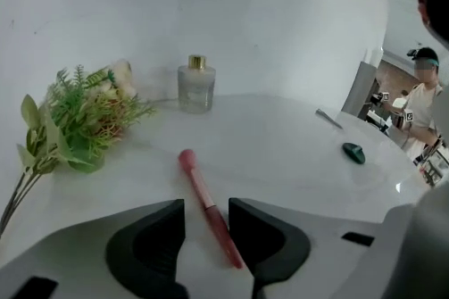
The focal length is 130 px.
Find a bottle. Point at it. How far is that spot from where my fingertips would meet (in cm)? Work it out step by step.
Where the fingertips would meet: pixel (214, 196), depth ≈ 11.0 cm
Bottle: pixel (196, 78), depth ≈ 20.7 cm
Ahead = object depth - fingertip depth = 20.7 - 11.0 = 9.7 cm
Right of the fingertips ≈ -2.1 cm
Down from the fingertips ≈ -14.4 cm
Distance = √(ahead² + right² + down²) = √(9.7² + (-2.1)² + (-14.4)²) = 17.5 cm
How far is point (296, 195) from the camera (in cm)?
11.8
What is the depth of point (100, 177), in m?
0.120
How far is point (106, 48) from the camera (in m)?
0.175
